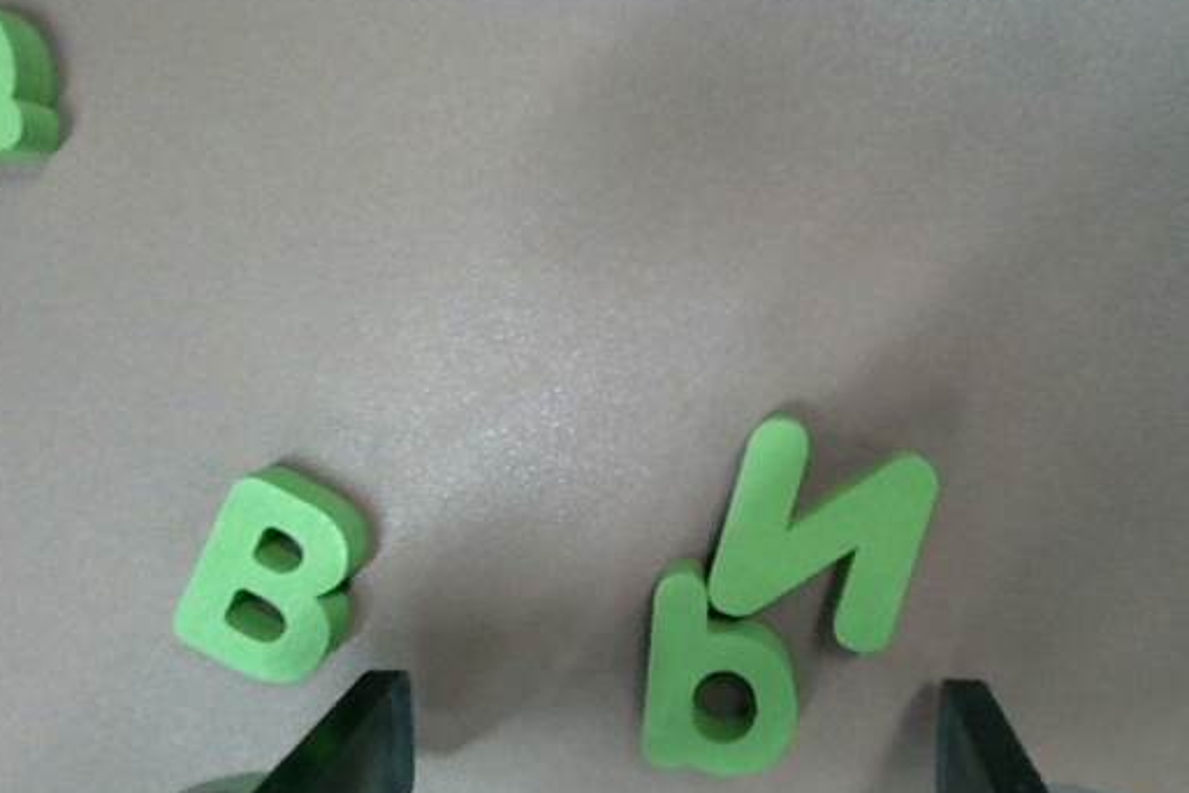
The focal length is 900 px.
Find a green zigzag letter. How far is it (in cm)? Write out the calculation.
Pixel: (872, 522)
Edge pixels: (731, 507), (913, 562)
Size in pixels = √((913 − 731)² + (562 − 507)²) = 190 px
Real size ≈ 3.0 cm
Depth = focal length × real size ÷ size in pixels = 900 × 3.0 ÷ 190 = 14.2 cm
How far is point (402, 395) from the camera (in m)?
0.146
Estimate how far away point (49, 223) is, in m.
0.145
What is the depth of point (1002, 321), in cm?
14.2
